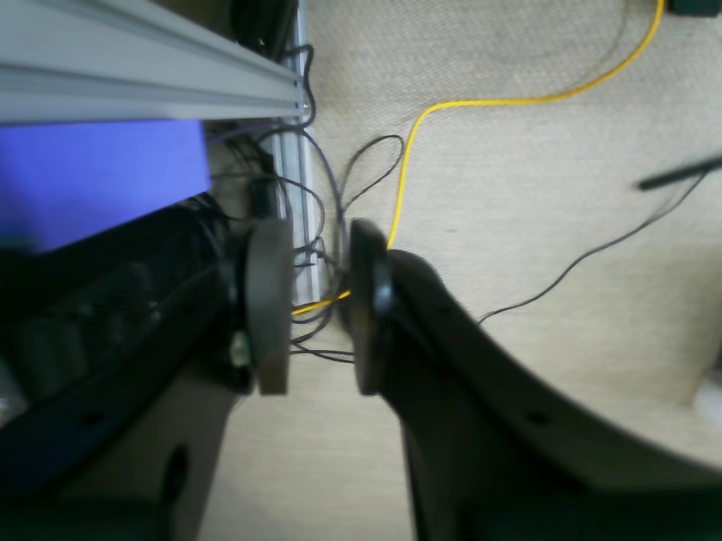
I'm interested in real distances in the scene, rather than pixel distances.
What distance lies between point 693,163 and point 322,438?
0.957m

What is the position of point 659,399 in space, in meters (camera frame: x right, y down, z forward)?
(0.649, 0.283, 0.968)

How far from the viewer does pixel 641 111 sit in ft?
2.506

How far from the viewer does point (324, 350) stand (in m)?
0.938

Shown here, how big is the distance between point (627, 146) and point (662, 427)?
64.6 cm

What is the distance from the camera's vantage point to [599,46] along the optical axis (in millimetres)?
728

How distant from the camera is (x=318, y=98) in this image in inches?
29.99

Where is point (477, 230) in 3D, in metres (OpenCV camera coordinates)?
(0.227, -0.079, 0.844)

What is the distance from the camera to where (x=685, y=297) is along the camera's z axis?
0.883 meters

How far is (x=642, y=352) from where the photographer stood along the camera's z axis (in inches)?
36.56

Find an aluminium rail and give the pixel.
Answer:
(62, 82)

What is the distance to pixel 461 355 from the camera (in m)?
0.071

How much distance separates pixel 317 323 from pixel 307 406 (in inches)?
9.41

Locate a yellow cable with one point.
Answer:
[432, 109]

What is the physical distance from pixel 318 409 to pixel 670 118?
91.4cm

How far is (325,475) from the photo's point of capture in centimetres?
108.5
